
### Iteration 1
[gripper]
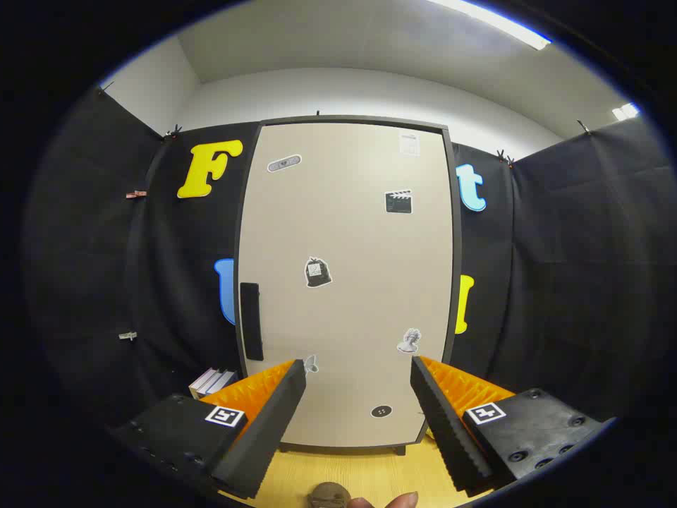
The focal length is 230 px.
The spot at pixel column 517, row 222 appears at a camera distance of 96 centimetres.
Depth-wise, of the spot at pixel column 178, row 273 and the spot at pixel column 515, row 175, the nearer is the spot at pixel column 178, row 273.
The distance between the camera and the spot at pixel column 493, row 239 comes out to 96 centimetres.

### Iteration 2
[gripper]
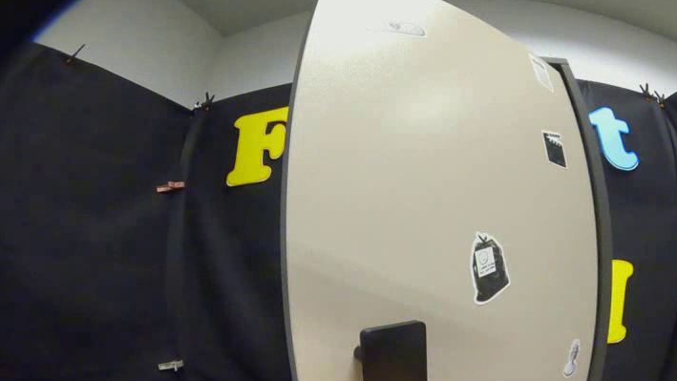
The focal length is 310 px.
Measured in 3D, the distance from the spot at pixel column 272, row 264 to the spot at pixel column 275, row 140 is 46 centimetres.

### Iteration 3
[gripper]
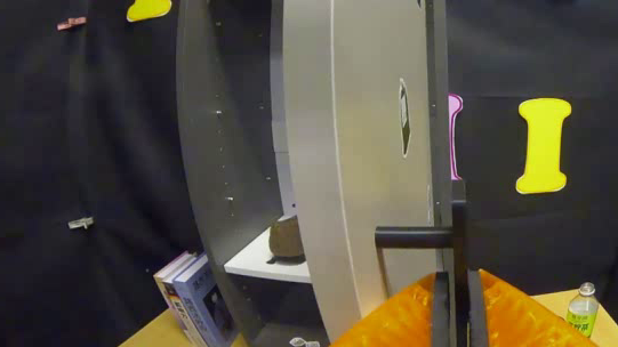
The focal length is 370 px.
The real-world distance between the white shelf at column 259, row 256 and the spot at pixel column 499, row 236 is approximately 74 centimetres.

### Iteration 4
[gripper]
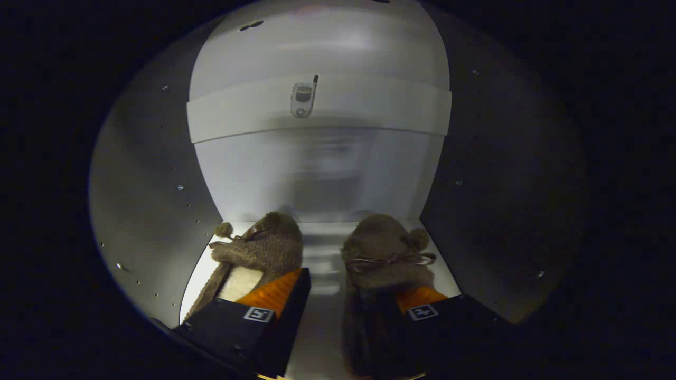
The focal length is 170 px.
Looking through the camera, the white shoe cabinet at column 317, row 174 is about 21 centimetres away.
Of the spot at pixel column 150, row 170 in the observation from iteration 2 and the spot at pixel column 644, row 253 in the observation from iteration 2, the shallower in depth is the spot at pixel column 644, row 253 in the observation from iteration 2.

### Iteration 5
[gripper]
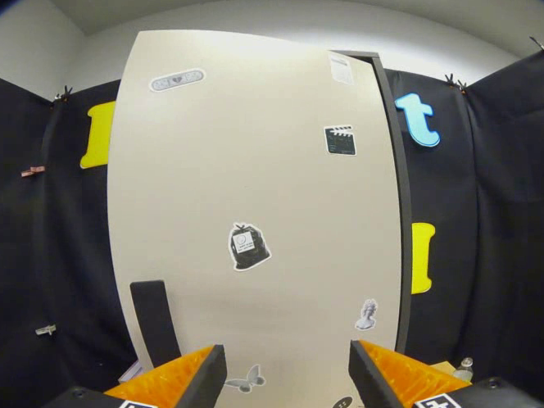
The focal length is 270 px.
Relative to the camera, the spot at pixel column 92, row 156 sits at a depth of 82 centimetres.
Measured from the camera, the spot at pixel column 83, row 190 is 80 centimetres away.
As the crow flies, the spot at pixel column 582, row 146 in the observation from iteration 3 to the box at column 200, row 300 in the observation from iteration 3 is 110 centimetres.
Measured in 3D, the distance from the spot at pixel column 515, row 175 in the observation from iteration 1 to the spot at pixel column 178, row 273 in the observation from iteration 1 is 175 centimetres.
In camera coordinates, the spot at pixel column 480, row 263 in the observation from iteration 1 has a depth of 95 centimetres.
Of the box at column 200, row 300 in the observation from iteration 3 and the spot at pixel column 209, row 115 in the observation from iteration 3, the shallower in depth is the spot at pixel column 209, row 115 in the observation from iteration 3.
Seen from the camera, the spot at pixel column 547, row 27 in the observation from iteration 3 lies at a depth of 80 centimetres.
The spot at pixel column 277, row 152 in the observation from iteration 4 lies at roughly 18 centimetres from the camera.
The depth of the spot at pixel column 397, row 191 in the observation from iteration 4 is 23 centimetres.
